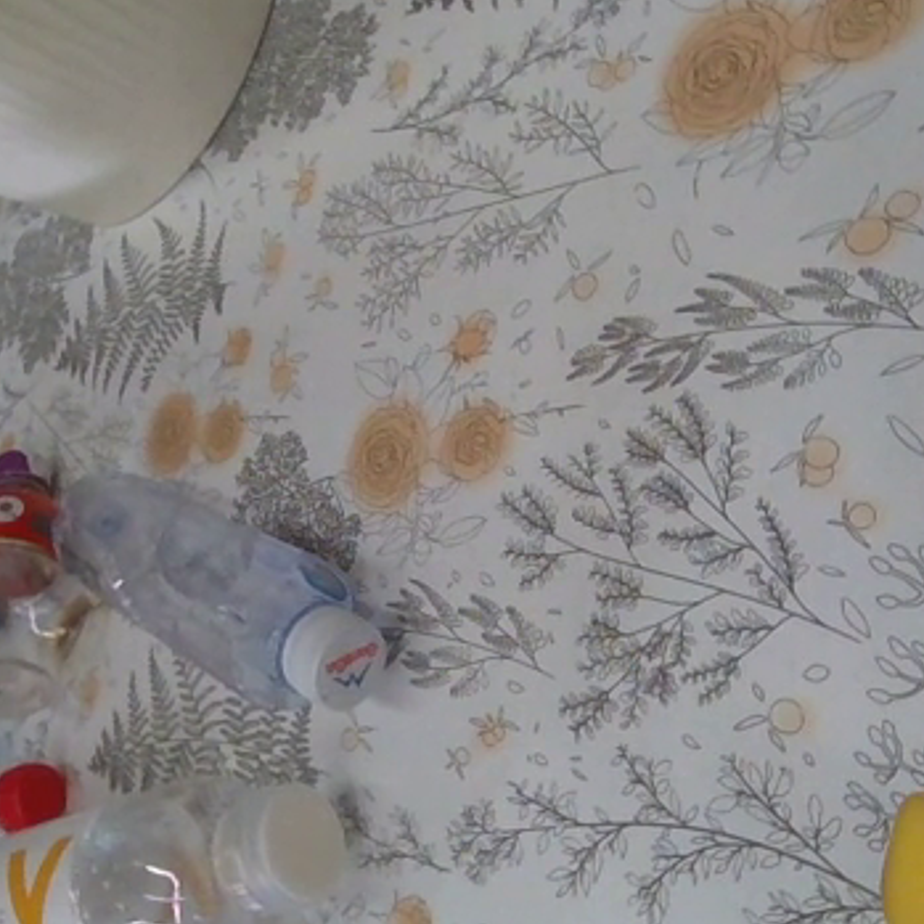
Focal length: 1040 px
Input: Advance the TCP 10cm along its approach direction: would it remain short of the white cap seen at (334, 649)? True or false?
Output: True.
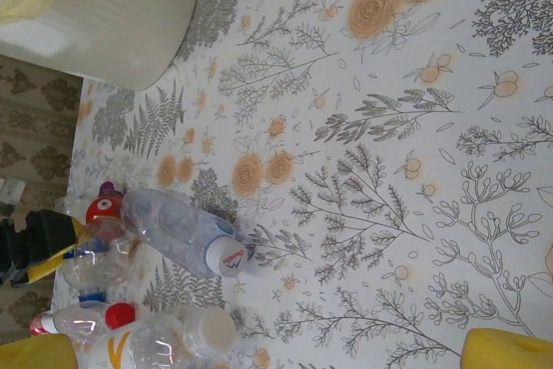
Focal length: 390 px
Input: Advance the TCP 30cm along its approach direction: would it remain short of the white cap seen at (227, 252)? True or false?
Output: False.
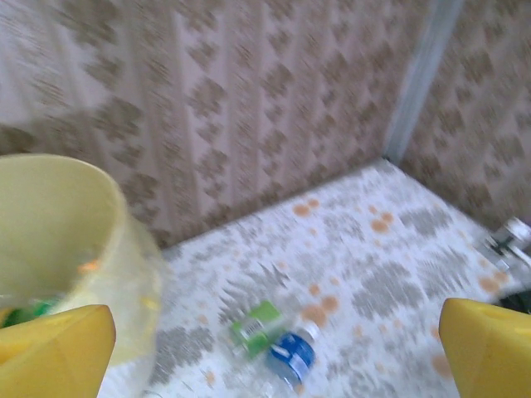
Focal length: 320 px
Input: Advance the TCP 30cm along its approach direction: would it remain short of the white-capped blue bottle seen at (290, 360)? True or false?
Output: False.
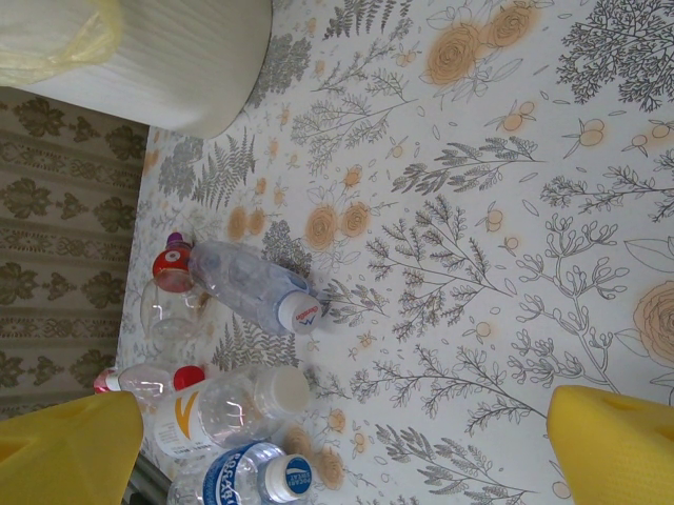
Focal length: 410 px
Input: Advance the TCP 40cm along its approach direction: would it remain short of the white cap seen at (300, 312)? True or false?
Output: False.
